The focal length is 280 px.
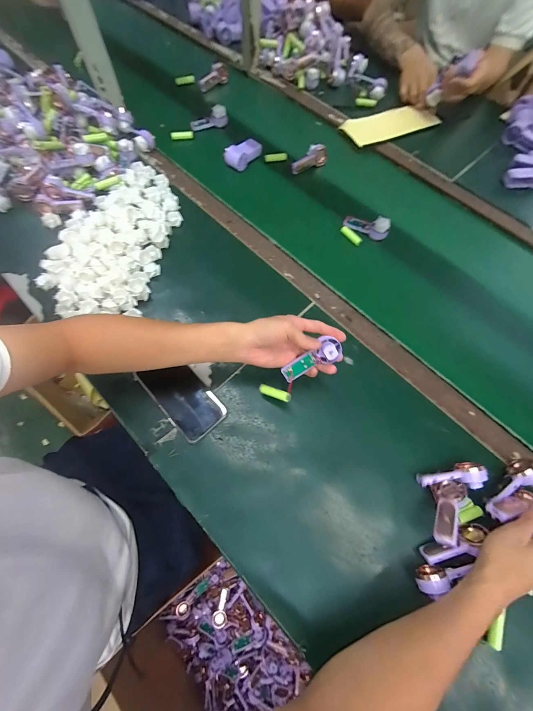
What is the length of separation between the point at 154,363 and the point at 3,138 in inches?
26.27

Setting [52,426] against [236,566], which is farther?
[52,426]

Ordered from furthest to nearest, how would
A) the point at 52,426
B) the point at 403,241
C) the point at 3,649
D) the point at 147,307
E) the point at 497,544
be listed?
the point at 52,426 → the point at 403,241 → the point at 147,307 → the point at 497,544 → the point at 3,649

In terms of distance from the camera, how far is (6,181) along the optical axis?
0.58 meters

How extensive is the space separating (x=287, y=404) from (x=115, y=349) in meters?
0.28

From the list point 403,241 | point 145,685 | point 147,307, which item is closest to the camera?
point 147,307

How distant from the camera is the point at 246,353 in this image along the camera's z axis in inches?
15.30

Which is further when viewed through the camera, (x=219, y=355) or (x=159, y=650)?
(x=159, y=650)

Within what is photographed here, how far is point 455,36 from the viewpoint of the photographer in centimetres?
88.3

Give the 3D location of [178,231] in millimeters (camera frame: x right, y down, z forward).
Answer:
(-188, -259, 596)

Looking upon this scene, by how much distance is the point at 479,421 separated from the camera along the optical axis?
46.6 centimetres

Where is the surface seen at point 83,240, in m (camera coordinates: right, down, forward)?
(-0.333, -0.206, 0.503)

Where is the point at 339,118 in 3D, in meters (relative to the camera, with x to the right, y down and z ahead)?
(0.183, -0.604, 0.749)

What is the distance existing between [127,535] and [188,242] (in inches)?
22.20

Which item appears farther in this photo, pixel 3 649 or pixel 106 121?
pixel 106 121

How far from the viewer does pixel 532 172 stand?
0.66 m

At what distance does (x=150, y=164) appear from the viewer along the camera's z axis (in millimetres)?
642

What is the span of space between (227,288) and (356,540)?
48.7 cm

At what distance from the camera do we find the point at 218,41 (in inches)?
34.23

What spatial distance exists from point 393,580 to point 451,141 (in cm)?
113.2

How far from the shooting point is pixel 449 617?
0.32 m

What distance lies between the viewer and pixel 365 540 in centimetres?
40.4

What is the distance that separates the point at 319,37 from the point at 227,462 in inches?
42.60
